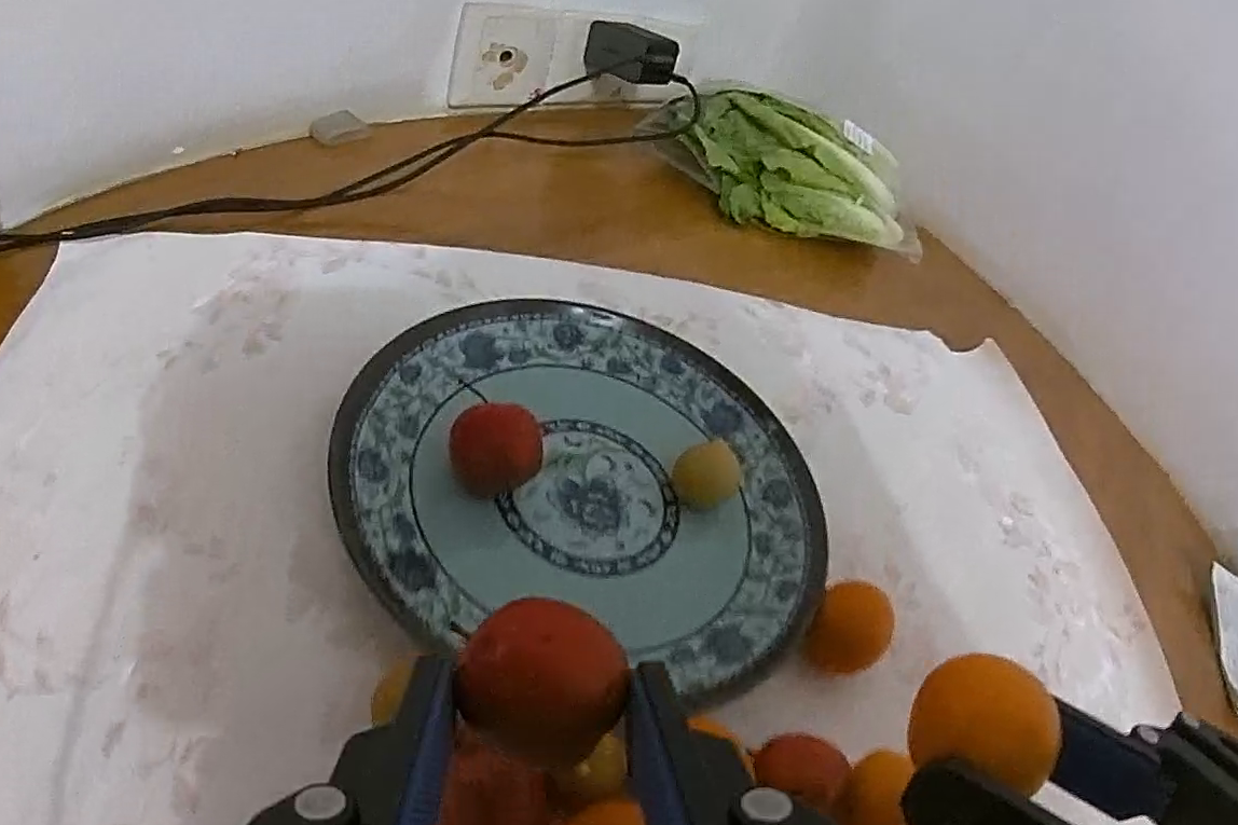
**Suppose the image is a map with north at the bottom. Is the small yellow-green fruit seen at (x=705, y=473) north of the red apple?**
no

**If the small yellow-green fruit seen at (x=705, y=473) and the red apple swapped places, would the small yellow-green fruit seen at (x=705, y=473) look smaller to the camera afterward?**
no

**If the robot was trying to centre the blue patterned plate seen at (x=390, y=463), did its aim overshoot to the left?**
no

